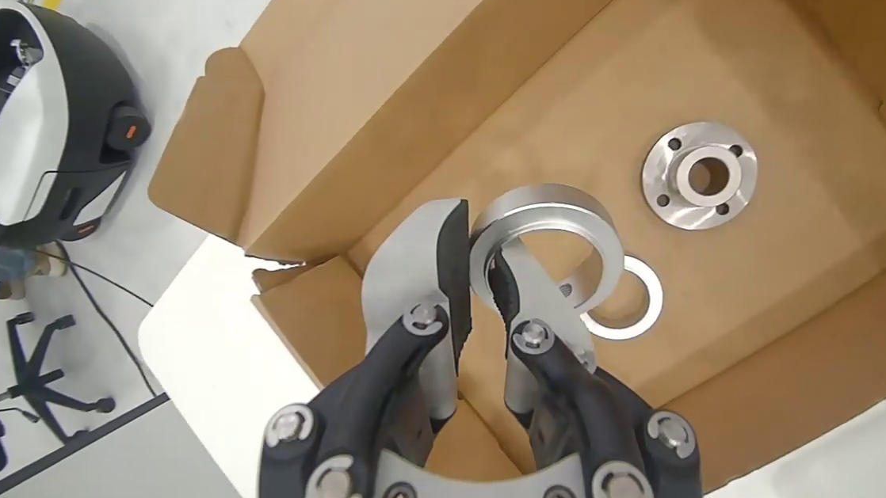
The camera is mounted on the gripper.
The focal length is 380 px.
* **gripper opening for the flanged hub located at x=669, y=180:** 5.7 cm
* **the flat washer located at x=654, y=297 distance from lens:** 20.7 cm
